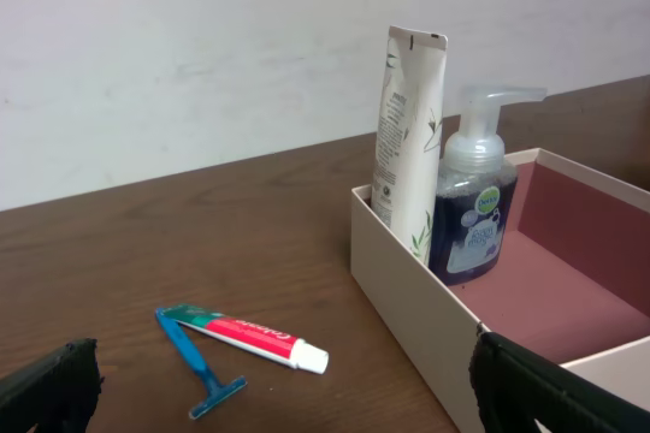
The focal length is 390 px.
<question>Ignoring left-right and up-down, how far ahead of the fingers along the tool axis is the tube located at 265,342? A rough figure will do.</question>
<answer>15 centimeters more.</answer>
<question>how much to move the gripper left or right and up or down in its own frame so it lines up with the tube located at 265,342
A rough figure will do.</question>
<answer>It's 1 centimeter left and 14 centimeters down in the gripper's frame.</answer>
